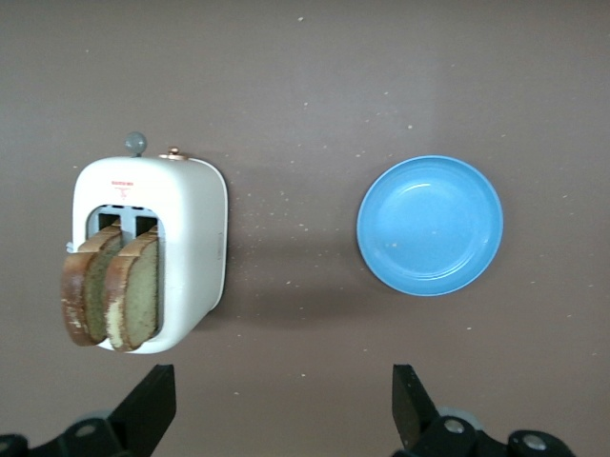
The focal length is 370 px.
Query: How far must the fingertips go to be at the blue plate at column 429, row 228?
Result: about 41.4 centimeters
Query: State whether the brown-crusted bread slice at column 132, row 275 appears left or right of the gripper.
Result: left
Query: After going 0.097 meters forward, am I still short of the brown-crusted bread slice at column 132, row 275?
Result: yes
